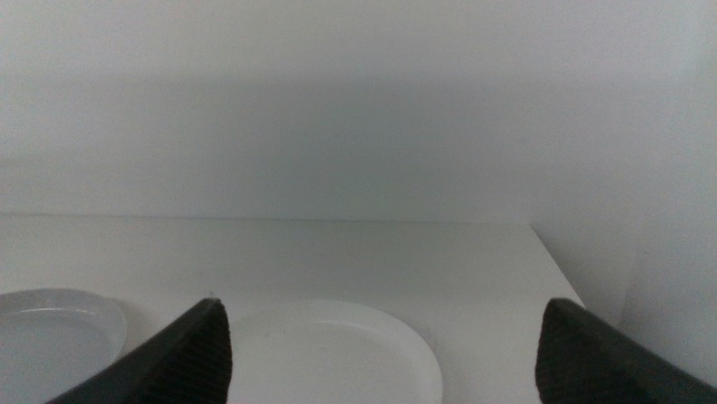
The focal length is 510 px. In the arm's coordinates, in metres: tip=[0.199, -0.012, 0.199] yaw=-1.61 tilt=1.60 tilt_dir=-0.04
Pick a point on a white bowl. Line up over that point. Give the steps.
White bowl: pixel (335, 354)
Going straight down, the gripper lands: below the image
Offset right in the image ≈ -0.024 m
Offset up in the image ≈ 0.255 m
Image right, in the arm's axes = (cos(yaw), sin(yaw)) = (cos(-1.61), sin(-1.61)) = (-0.039, -0.999)
Image up, in the arm's axes = (-sin(yaw), cos(yaw)) = (0.999, -0.039)
Move = offset right × image right + offset up × image up = -0.024 × (-0.039, -0.999) + 0.255 × (0.999, -0.039) = (0.256, 0.014) m
Target = tip + move = (0.199, -0.012) + (0.256, 0.014) = (0.455, 0.002) m
Distance to move = √(0.256² + 0.014²) = 0.256 m
Lined up before moving (within 0.02 m)? 0.256 ≥ 0.02, so no
